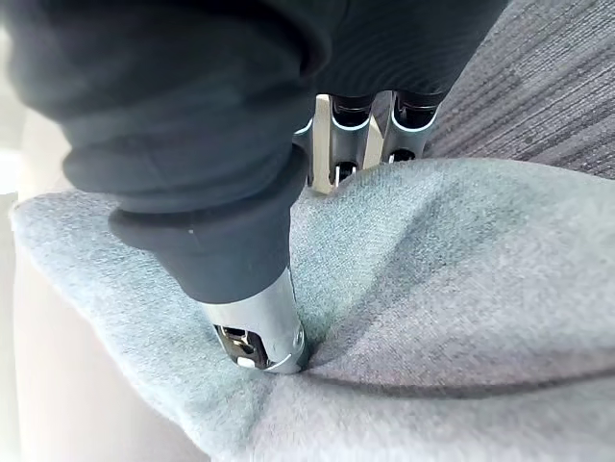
Query: From this vantage point, how far off is the point at <68, 409>? Give it in m.
Result: approx. 0.150 meters
Query: Camera-to-point at <104, 205> range? Give it in m.
Result: approx. 0.080 meters
Query: I'm trying to tell which is farther from the camera, the point at <342, 265> or the point at <308, 393>.
Result: the point at <342, 265>
